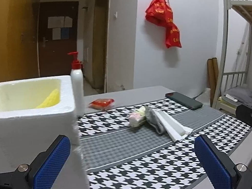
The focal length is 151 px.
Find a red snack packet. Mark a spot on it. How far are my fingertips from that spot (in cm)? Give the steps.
Where the fingertips would meet: pixel (131, 131), depth ~ 13.1 cm
Red snack packet: pixel (102, 103), depth ~ 51.0 cm
Forward = object depth - fingertip depth = 51.0 - 13.1 = 37.9 cm
Right of the fingertips ~ -10.2 cm
Down from the fingertips ~ 0.5 cm
Distance = sqrt(forward**2 + right**2 + down**2) = sqrt(37.9**2 + (-10.2)**2 + 0.5**2) = 39.3 cm
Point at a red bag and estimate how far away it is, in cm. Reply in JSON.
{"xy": [164, 21], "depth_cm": 143.5}
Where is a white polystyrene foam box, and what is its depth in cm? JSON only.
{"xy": [19, 132], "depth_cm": 12.6}
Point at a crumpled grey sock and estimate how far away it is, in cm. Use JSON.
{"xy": [153, 121], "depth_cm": 40.1}
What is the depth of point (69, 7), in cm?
314.3
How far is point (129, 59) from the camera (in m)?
1.633
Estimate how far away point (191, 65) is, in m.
1.986
